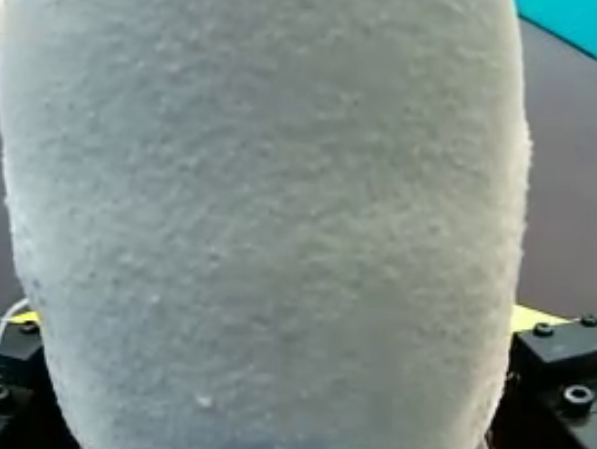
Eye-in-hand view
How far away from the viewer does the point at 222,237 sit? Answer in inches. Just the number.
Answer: 1.9
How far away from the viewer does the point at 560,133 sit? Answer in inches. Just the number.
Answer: 8.6
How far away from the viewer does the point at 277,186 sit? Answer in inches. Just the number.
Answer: 1.8
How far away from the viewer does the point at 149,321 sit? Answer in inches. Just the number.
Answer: 2.0
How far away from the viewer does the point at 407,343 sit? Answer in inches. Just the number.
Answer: 2.0
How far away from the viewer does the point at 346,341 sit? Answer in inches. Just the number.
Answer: 2.0
